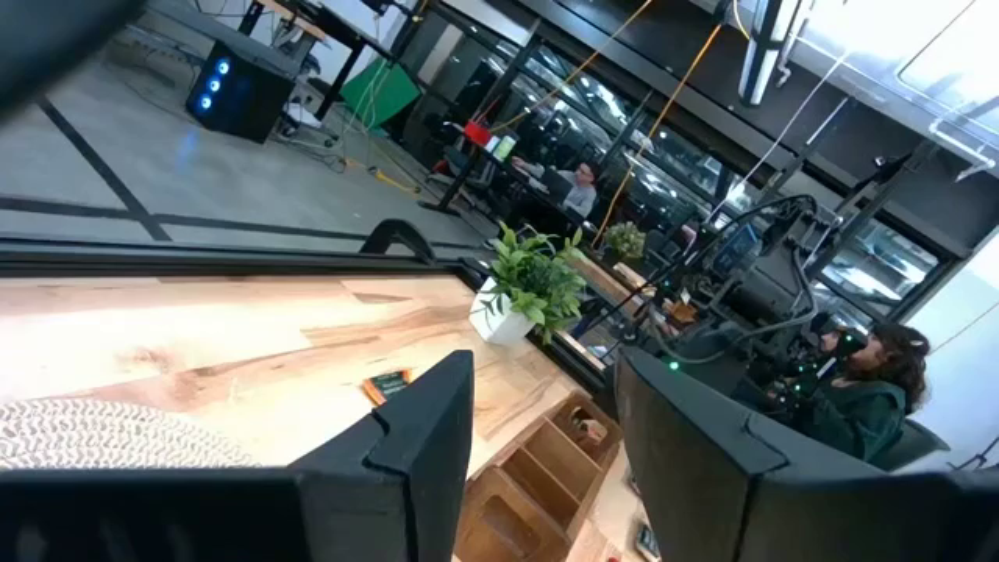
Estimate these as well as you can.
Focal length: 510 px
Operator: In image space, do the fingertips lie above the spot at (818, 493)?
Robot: yes
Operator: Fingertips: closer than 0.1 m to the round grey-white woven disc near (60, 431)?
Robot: no
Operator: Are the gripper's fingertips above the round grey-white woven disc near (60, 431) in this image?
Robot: yes
